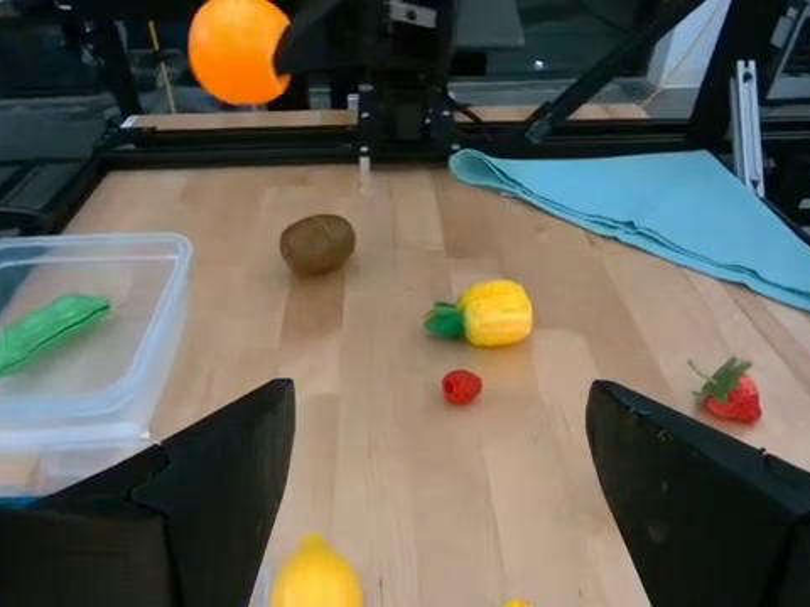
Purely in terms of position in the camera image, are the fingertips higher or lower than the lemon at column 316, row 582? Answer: The fingertips are higher in the camera image.
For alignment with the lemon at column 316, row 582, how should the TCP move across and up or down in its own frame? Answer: Shift 4.5 cm left and 14.1 cm down.
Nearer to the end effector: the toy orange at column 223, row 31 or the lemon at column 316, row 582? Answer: The lemon is nearer.
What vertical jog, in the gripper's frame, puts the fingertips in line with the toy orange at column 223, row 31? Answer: You'd move 9.2 cm up.
